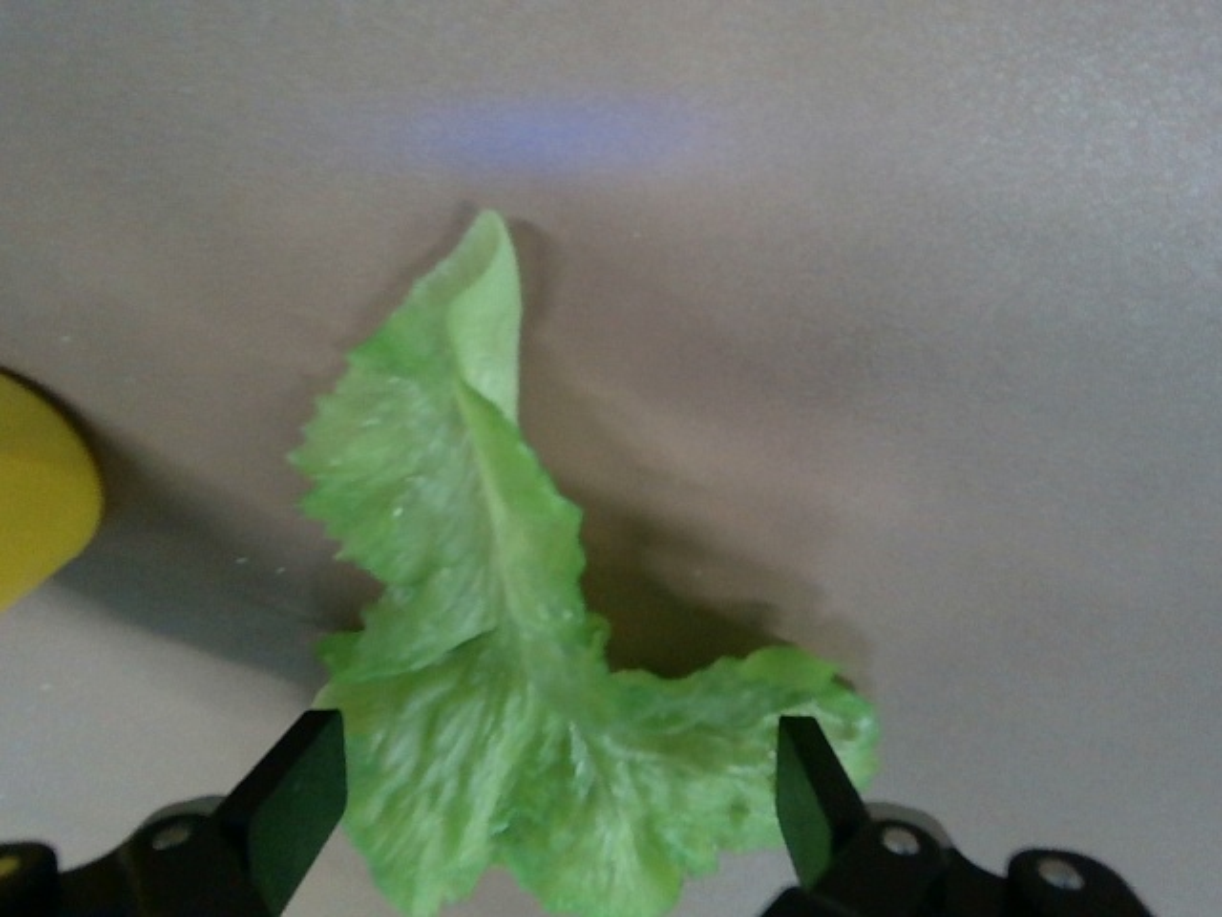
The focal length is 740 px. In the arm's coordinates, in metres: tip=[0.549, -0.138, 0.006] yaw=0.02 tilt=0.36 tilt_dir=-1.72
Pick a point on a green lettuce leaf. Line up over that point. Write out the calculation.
Green lettuce leaf: at (503, 749)
Spot straight below the gripper: (566, 730)
Gap right in the picture ≈ -0.012 m
Gap up in the picture ≈ 0.004 m
Picture right, in the arm's axes = (cos(yaw), sin(yaw)) = (cos(0.02), sin(0.02)) = (1.000, 0.020)
Picture up, in the arm's axes = (-sin(yaw), cos(yaw)) = (-0.020, 1.000)
Move = gap right × picture right + gap up × picture up = -0.012 × (1.000, 0.020) + 0.004 × (-0.020, 1.000) = (-0.012, 0.004) m
Target = tip + move = (0.549, -0.138) + (-0.012, 0.004) = (0.537, -0.134) m
Distance to move = √((-0.012)² + 0.004²) = 0.013 m
Already lined up (within 0.02 m)? 0.013 < 0.02, so yes
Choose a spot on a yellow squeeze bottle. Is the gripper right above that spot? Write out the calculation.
Yellow squeeze bottle: at (48, 472)
Spot straight below the gripper: (566, 730)
Gap right in the picture ≈ -0.092 m
Gap up in the picture ≈ 0.066 m
Picture right, in the arm's axes = (cos(yaw), sin(yaw)) = (cos(0.02), sin(0.02)) = (1.000, 0.020)
Picture up, in the arm's axes = (-sin(yaw), cos(yaw)) = (-0.020, 1.000)
Move = gap right × picture right + gap up × picture up = -0.092 × (1.000, 0.020) + 0.066 × (-0.020, 1.000) = (-0.093, 0.064) m
Target = tip + move = (0.549, -0.138) + (-0.093, 0.064) = (0.456, -0.074) m
Distance to move = √((-0.093)² + 0.064²) = 0.113 m
Lined up (within 0.02 m)? 0.113 ≥ 0.02, so no
